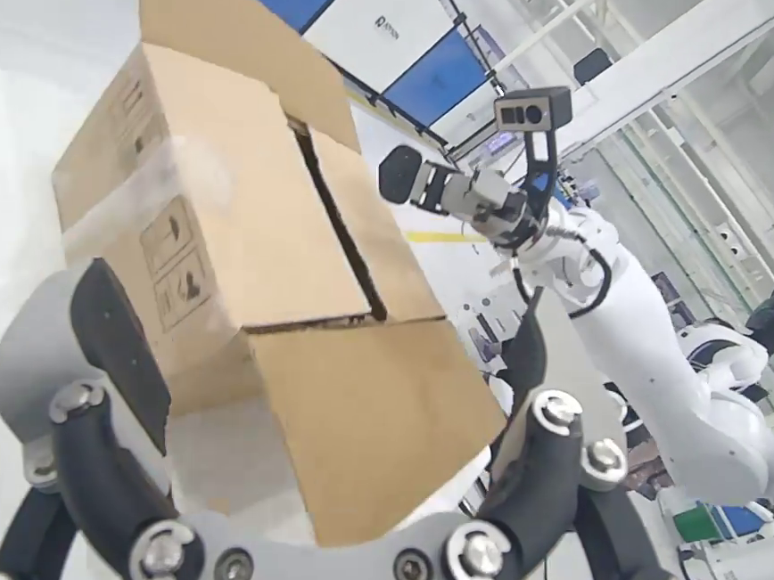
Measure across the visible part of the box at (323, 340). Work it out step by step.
True size ≈ 35.9 cm
Endpoints: (128, 59), (429, 494)
Size in the image = √((429 − 128)² + (494 − 59)²) = 529 px
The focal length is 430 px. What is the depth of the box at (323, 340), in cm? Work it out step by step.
Depth = focal length × true size / size in the image = 430 × 35.9 / 529 = 29.2 cm
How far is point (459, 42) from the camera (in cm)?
421.4
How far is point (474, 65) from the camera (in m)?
4.707
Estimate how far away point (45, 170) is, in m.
0.377
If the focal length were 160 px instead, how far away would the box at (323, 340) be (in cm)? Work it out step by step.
Depth = focal length × true size / size in the image = 160 × 35.9 / 529 = 10.9 cm
